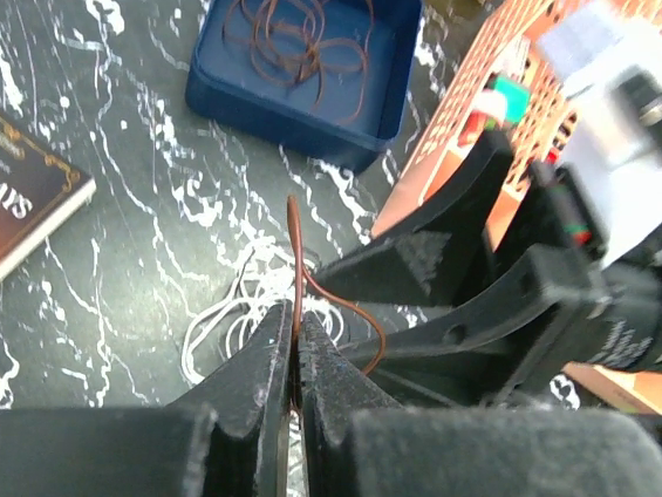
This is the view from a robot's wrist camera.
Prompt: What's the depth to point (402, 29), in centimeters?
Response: 52.9 centimeters

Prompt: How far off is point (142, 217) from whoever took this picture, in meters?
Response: 0.400 meters

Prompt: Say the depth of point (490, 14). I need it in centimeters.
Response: 60.9 centimeters

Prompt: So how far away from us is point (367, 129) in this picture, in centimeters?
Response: 49.9 centimeters

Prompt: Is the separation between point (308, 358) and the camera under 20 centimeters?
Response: Yes

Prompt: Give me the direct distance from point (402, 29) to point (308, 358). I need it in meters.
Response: 0.501 meters

